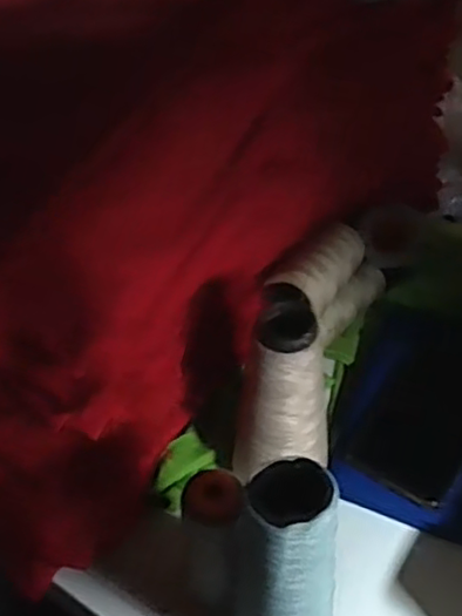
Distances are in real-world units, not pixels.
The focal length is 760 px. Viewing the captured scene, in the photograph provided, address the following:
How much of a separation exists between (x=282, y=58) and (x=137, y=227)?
18.7 cm

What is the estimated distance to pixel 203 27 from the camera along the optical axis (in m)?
0.50

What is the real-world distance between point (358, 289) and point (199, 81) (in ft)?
0.89

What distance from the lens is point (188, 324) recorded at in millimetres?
557

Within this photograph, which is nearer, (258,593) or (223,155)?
(258,593)

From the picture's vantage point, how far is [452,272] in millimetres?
684

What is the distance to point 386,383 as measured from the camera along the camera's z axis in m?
0.62

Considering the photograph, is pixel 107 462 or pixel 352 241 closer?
pixel 107 462

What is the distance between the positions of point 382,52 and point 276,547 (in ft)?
1.56

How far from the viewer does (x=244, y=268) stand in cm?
61.3

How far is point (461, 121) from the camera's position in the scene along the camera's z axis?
193.5 cm

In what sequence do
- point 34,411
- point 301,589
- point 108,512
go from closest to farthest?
point 301,589 → point 34,411 → point 108,512

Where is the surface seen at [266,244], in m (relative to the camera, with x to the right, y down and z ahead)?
(0.030, -0.054, 0.634)

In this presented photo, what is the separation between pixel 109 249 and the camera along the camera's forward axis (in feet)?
1.49

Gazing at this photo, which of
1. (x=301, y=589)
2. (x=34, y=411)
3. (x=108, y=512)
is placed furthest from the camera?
(x=108, y=512)

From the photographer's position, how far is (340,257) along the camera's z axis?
659mm

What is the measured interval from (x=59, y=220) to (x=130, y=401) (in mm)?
134

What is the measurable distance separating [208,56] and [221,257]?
5.75 inches

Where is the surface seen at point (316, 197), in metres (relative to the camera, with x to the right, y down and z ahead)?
(0.075, -0.098, 0.663)

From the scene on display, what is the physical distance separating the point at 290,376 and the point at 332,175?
24.5 centimetres

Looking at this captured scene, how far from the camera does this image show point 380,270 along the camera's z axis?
0.72m

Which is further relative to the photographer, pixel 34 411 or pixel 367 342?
pixel 367 342

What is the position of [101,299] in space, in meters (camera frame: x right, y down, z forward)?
(-0.077, -0.005, 0.447)
